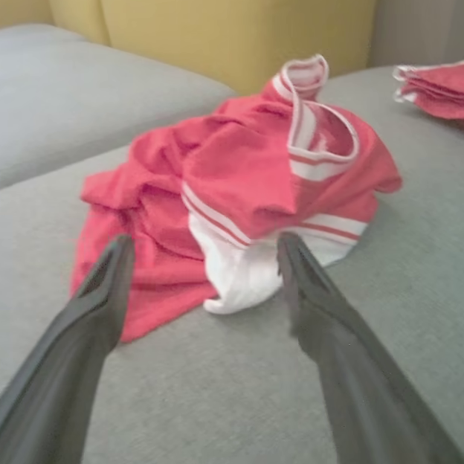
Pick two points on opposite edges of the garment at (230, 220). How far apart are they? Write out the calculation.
Physical size ≈ 14.3 cm
Edges: (181, 121), (268, 297)
Size in pixels = √((268 - 181)² + (297 - 121)²) = 196 px
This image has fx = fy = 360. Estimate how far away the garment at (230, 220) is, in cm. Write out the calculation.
Distance = focal length · physical size / size in pixels = 360 · 14.3 / 196 = 26.3 cm
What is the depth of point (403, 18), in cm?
77.1
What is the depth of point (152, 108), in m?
0.69
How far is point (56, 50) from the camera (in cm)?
119.7
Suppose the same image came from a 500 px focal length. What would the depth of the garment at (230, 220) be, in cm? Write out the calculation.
Distance = focal length · physical size / size in pixels = 500 · 14.3 / 196 = 36.5 cm
